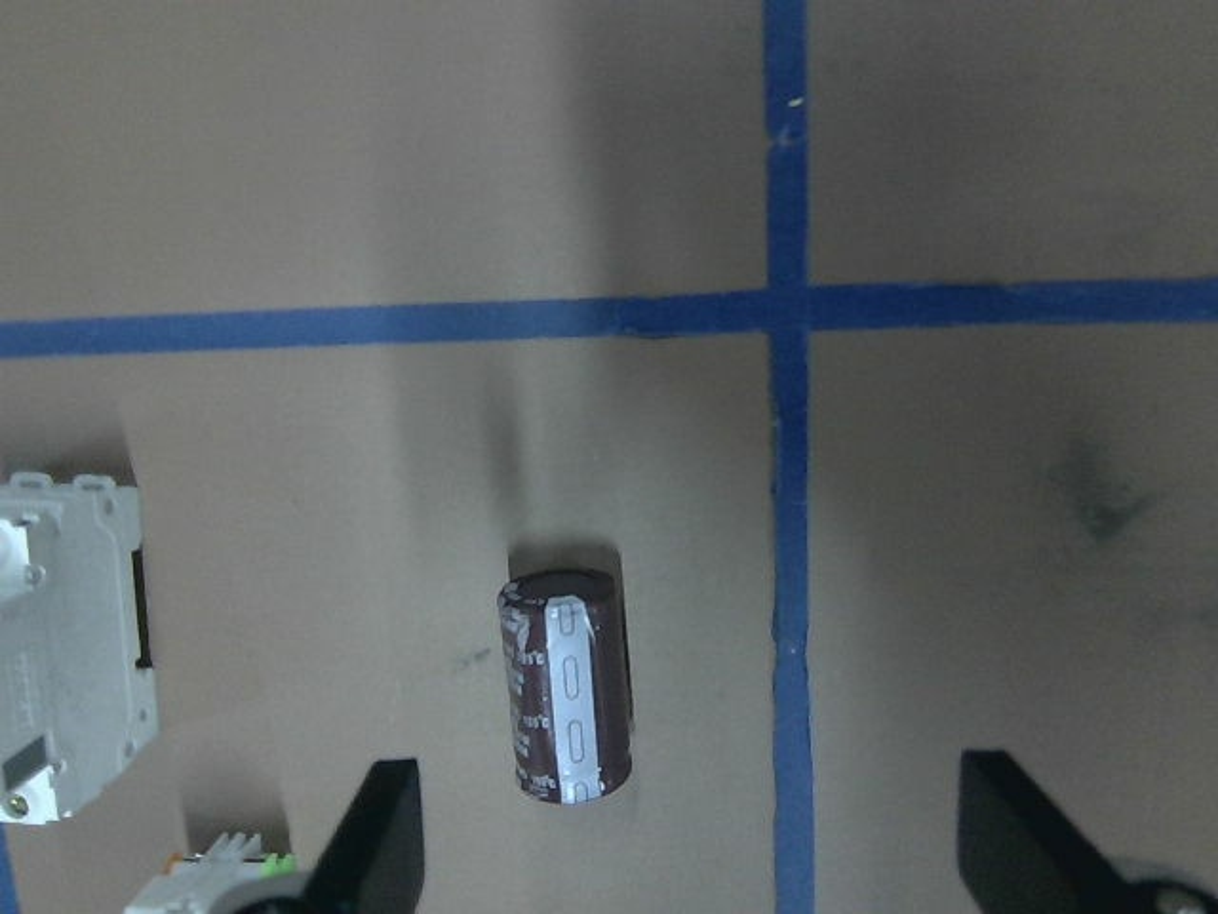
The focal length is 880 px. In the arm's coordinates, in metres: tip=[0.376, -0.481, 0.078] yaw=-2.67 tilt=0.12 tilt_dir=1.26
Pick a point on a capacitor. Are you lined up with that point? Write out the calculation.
Capacitor: pixel (566, 686)
Spot straight below the gripper: (683, 623)
Gap right in the image ≈ -0.028 m
Gap up in the image ≈ -0.005 m
Image right, in the arm's axes = (cos(yaw), sin(yaw)) = (cos(-2.67), sin(-2.67)) = (-0.891, -0.454)
Image up, in the arm's axes = (-sin(yaw), cos(yaw)) = (0.454, -0.891)
Move = gap right × image right + gap up × image up = -0.028 × (-0.891, -0.454) + (-0.005) × (0.454, -0.891) = (0.023, 0.017) m
Goal = tip + move = (0.376, -0.481) + (0.023, 0.017) = (0.399, -0.464) m
Distance to move = √(0.023² + 0.017²) = 0.029 m
Lined up (within 0.02 m)? 0.029 ≥ 0.02, so no
